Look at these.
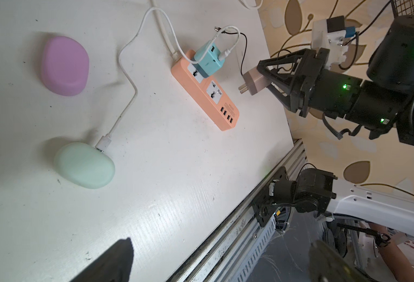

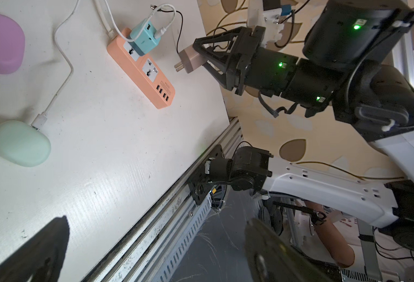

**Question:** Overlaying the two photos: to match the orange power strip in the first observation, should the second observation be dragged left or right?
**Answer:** right

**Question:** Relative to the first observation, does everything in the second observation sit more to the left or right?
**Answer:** left

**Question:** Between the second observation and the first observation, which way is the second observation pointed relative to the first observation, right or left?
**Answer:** right

